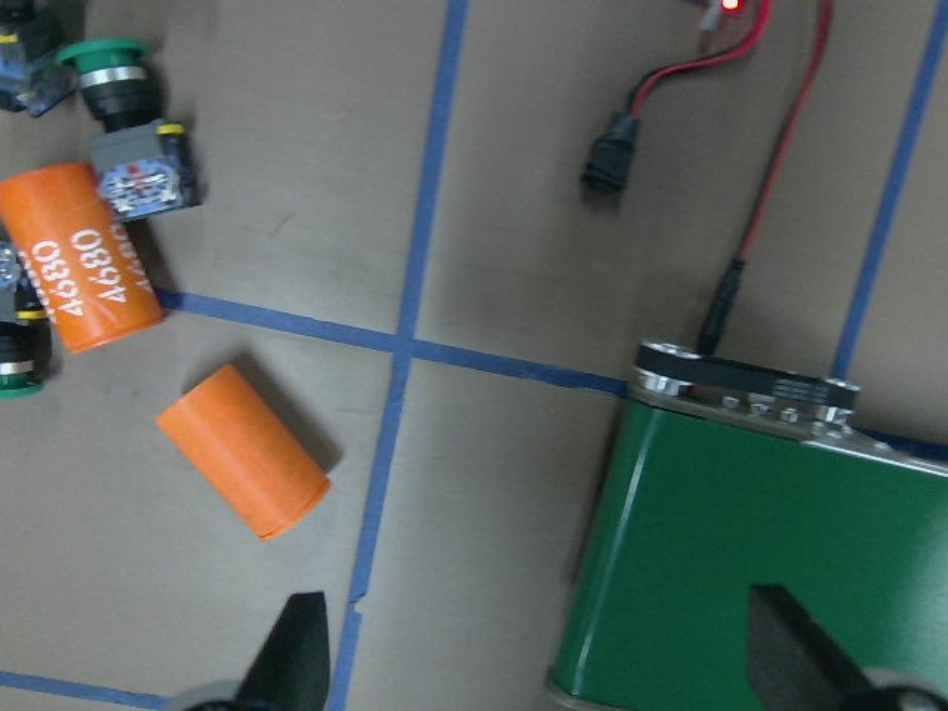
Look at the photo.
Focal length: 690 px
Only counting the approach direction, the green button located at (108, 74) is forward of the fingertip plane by 16.7 cm.
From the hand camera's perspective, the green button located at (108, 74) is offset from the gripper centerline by 16.9 cm up.
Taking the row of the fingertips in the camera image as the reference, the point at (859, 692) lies below it.
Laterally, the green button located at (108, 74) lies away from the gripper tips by 18.0 cm left.
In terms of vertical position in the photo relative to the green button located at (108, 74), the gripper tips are further down.
